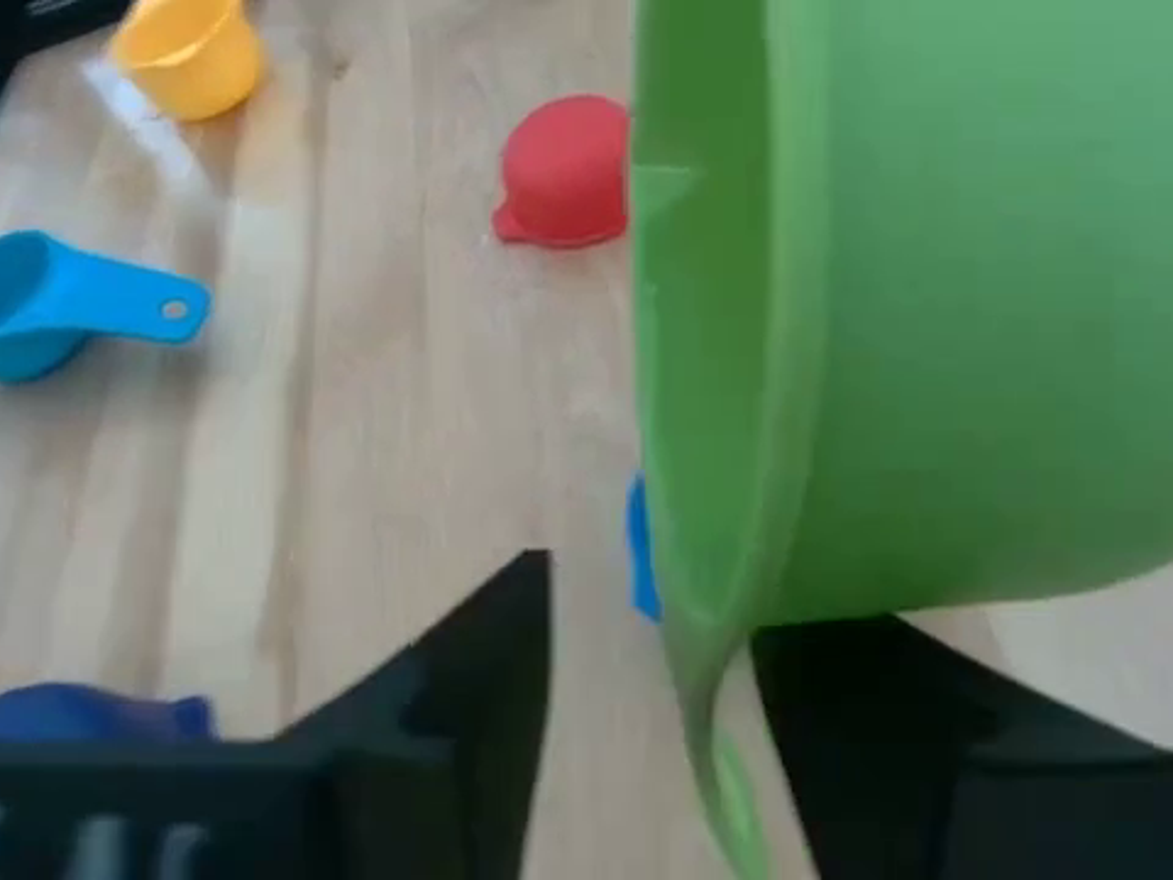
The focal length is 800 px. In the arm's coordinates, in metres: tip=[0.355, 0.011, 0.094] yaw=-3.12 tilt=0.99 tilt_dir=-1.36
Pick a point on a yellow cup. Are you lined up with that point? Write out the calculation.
Yellow cup: pixel (184, 45)
Where the gripper would land if lowered straight down: (731, 758)
Gap right in the image ≈ -0.238 m
Gap up in the image ≈ 0.356 m
Image right, in the arm's axes = (cos(yaw), sin(yaw)) = (cos(-3.12), sin(-3.12)) = (-1.000, -0.022)
Image up, in the arm's axes = (-sin(yaw), cos(yaw)) = (0.022, -1.000)
Move = gap right * image right + gap up * image up = -0.238 * (-1.000, -0.022) + 0.356 * (0.022, -1.000) = (0.246, -0.351) m
New position = tip + move = (0.355, 0.011) + (0.246, -0.351) = (0.601, -0.340) m
Length of the move = sqrt(0.246^2 + (-0.351)^2) = 0.429 m
Lined up (within 0.02 m)? 0.429 >= 0.02, so no
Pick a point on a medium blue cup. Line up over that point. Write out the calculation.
Medium blue cup: pixel (32, 294)
Where the gripper would land if lowered straight down: (731, 758)
Gap right in the image ≈ -0.259 m
Gap up in the image ≈ 0.187 m
Image right, in the arm's axes = (cos(yaw), sin(yaw)) = (cos(-3.12), sin(-3.12)) = (-1.000, -0.022)
Image up, in the arm's axes = (-sin(yaw), cos(yaw)) = (0.022, -1.000)
Move = gap right * image right + gap up * image up = -0.259 * (-1.000, -0.022) + 0.187 * (0.022, -1.000) = (0.263, -0.181) m
New position = tip + move = (0.355, 0.011) + (0.263, -0.181) = (0.618, -0.170) m
Length of the move = sqrt(0.263^2 + (-0.181)^2) = 0.319 m
Lined up already (within 0.02 m)? 0.319 >= 0.02, so no
